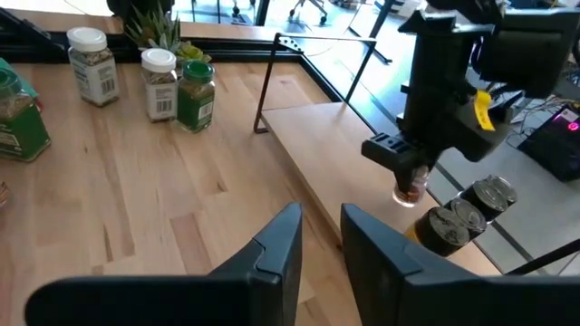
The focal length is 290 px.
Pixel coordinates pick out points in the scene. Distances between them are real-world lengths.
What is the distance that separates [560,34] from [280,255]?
33.4 cm

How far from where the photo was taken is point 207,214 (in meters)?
0.391

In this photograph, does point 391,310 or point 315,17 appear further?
point 315,17

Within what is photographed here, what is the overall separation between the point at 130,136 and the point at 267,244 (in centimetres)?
44.8

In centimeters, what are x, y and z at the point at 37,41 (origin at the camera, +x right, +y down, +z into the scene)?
(-41.6, -19.8, 46.7)

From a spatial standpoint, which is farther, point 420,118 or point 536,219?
point 536,219

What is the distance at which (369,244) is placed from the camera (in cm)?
7.5

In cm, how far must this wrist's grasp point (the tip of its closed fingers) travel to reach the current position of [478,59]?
28.1

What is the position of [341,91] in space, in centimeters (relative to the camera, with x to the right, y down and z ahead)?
(10.7, -16.8, 68.2)

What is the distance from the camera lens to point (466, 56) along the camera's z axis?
300 mm

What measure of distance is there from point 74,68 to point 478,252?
2.134 ft

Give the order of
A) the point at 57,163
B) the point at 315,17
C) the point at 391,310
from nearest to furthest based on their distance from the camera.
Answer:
the point at 391,310 → the point at 57,163 → the point at 315,17

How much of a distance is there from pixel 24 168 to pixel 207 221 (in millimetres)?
232

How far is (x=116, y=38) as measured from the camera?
560 mm

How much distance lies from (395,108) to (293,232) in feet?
8.354

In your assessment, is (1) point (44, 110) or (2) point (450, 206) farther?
(1) point (44, 110)

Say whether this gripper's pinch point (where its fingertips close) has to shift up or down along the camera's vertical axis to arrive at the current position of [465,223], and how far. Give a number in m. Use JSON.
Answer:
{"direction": "down", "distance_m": 0.043}

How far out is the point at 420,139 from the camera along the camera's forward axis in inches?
13.90

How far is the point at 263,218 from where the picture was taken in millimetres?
413

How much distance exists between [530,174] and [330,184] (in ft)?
8.970

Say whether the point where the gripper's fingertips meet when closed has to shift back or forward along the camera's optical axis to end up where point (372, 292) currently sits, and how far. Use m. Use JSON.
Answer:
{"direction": "back", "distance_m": 0.035}

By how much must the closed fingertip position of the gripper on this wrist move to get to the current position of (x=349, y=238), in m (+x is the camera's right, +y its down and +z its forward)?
(0.006, 0.005, -0.017)

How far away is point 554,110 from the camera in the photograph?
2832 millimetres

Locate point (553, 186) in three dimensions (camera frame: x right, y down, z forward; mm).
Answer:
(2120, 184, 2383)

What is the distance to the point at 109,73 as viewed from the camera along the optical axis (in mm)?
440

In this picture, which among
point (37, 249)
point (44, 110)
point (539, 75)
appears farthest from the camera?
point (44, 110)

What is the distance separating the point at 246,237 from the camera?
384 millimetres
